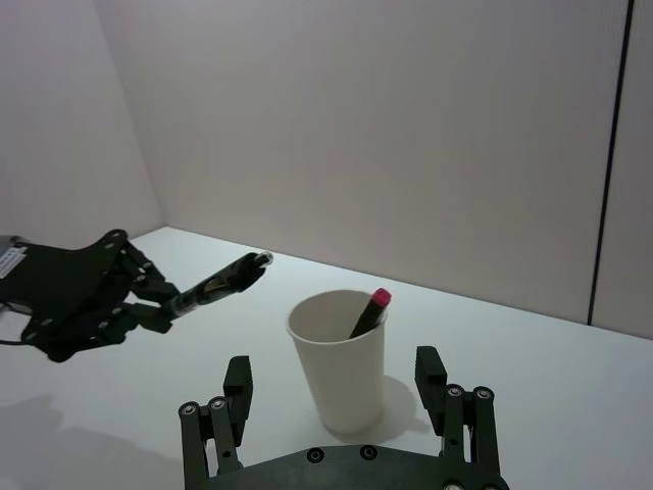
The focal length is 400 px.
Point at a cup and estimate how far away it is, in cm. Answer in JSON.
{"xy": [339, 369], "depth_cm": 32.2}
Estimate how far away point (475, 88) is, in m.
0.43
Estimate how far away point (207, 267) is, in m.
0.74
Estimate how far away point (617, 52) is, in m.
0.34
